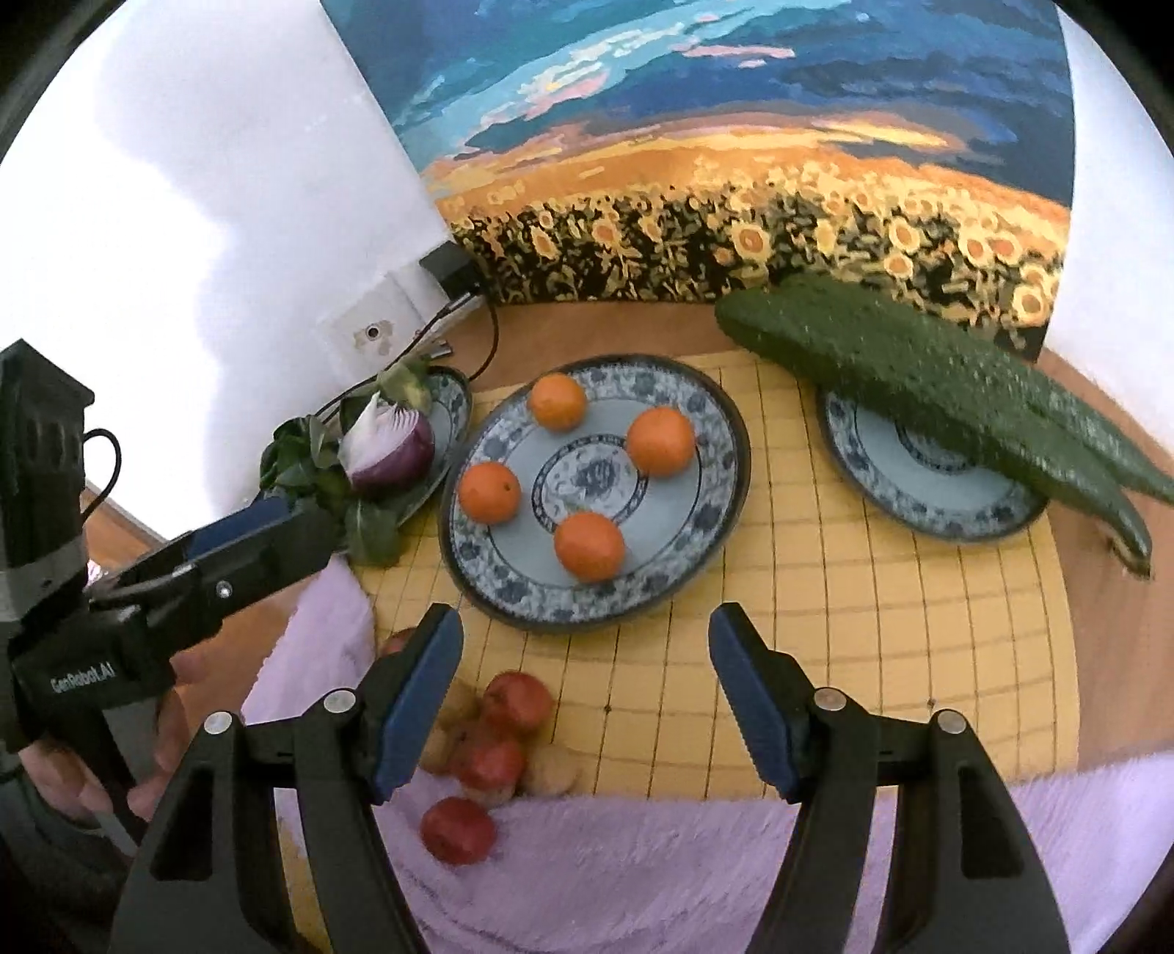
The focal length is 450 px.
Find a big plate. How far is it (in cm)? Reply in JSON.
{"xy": [705, 514], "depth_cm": 21.0}
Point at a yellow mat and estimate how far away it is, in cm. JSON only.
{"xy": [844, 661], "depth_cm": 15.7}
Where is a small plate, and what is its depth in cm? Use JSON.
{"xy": [903, 485], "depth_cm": 18.1}
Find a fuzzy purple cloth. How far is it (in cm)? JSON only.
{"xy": [661, 867], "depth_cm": 12.7}
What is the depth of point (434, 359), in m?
0.415
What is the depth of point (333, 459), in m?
0.275
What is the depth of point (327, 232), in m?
0.318
